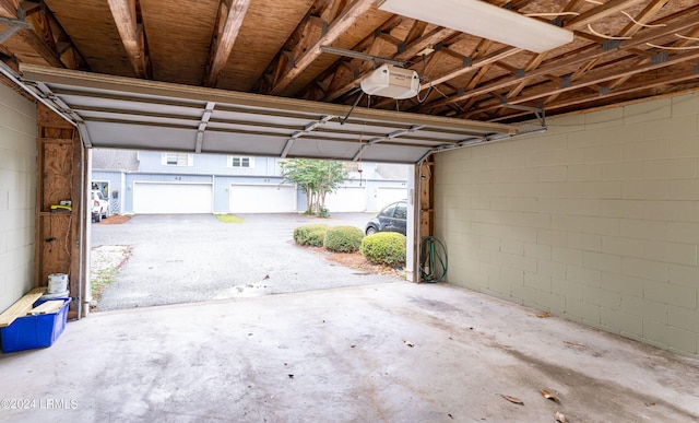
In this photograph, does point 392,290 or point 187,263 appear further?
point 187,263

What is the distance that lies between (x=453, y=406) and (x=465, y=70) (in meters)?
2.76

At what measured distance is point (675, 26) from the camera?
2.45 m

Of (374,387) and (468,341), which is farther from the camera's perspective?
(468,341)

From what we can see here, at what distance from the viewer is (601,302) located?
427cm

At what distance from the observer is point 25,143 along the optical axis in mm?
3941

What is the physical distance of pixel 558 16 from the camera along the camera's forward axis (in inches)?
94.1

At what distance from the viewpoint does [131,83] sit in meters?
3.21

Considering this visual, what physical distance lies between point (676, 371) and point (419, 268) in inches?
152

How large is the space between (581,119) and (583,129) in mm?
131

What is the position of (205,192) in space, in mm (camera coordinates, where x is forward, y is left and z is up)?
(19109, 7691, 994)

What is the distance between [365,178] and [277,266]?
49.4 feet

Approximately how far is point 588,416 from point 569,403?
0.16 m

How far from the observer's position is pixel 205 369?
3.17m

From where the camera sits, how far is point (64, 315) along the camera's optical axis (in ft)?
13.2

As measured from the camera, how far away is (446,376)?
3074 millimetres

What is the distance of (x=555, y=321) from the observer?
4.53m

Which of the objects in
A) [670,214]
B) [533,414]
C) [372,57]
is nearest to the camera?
[533,414]

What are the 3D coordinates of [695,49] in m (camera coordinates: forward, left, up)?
(2.82, -2.73, 1.28)

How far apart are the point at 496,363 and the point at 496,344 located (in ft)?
1.55

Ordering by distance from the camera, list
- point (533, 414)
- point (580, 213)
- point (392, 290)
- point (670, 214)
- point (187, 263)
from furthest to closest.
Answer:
1. point (187, 263)
2. point (392, 290)
3. point (580, 213)
4. point (670, 214)
5. point (533, 414)

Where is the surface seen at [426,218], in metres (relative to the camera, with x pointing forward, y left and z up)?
(6.79, -1.46, -0.12)

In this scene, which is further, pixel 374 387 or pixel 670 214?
pixel 670 214
